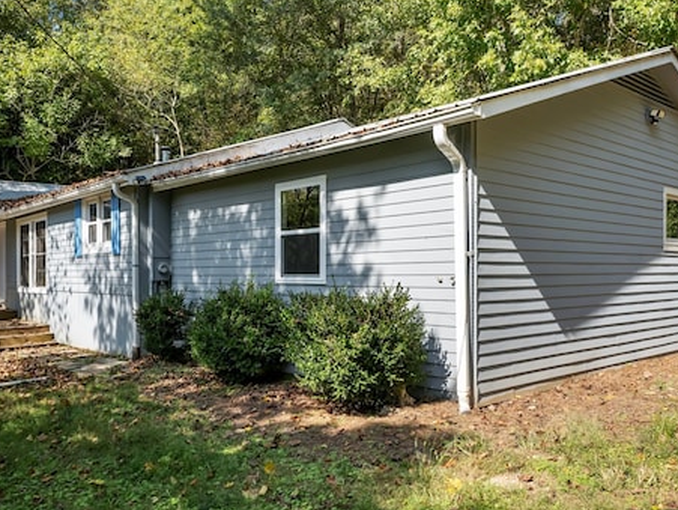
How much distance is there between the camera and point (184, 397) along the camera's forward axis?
654cm

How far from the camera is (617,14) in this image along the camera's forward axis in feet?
46.4

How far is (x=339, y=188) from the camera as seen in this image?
6929mm

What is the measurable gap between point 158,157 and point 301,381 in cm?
773

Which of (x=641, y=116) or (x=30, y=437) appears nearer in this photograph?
(x=30, y=437)

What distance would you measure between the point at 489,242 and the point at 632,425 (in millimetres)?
2145

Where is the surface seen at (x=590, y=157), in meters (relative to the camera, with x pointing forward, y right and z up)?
(7.63, 3.30, 1.28)

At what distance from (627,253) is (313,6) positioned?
13.2 m

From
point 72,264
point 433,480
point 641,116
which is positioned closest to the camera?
point 433,480

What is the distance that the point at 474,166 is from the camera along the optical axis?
5.82 meters

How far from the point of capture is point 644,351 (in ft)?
27.9

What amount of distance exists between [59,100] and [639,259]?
18.0m

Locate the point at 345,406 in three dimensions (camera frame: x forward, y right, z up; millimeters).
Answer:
(5744, 57, -1569)

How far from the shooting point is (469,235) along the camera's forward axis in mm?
5740

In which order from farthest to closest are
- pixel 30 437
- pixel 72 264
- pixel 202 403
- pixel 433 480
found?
pixel 72 264 → pixel 202 403 → pixel 30 437 → pixel 433 480

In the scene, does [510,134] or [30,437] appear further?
[510,134]

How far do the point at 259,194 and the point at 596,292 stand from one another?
4802 millimetres

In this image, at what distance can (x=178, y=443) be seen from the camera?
15.8 feet

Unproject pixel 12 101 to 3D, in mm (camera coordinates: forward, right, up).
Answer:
(18235, -10780, 5053)

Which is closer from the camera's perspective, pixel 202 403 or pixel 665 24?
pixel 202 403

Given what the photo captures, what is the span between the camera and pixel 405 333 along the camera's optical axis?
5700 mm

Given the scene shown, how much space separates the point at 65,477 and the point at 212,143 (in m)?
17.7

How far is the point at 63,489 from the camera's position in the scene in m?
3.93
